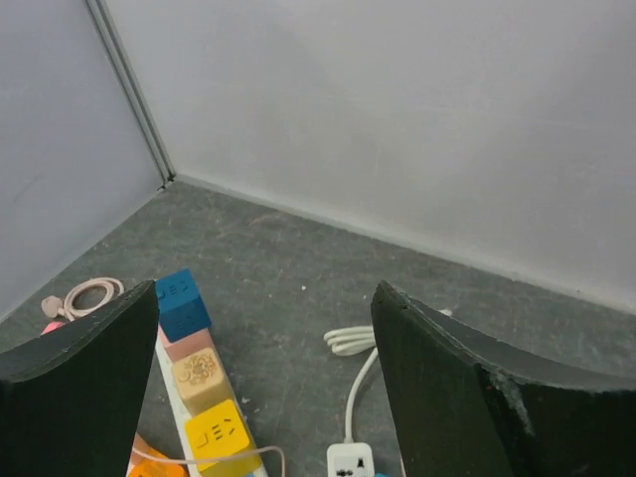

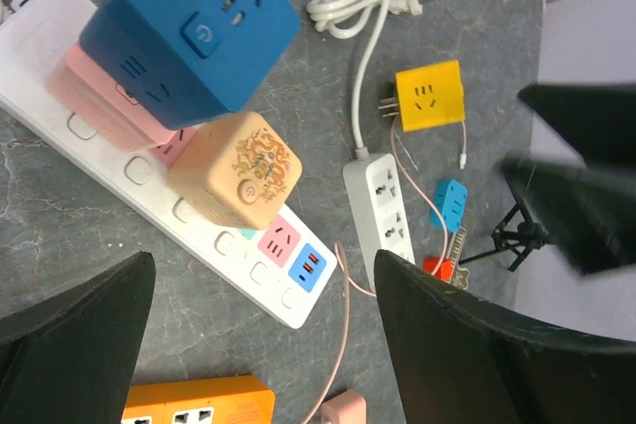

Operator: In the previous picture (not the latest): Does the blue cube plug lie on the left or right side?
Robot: left
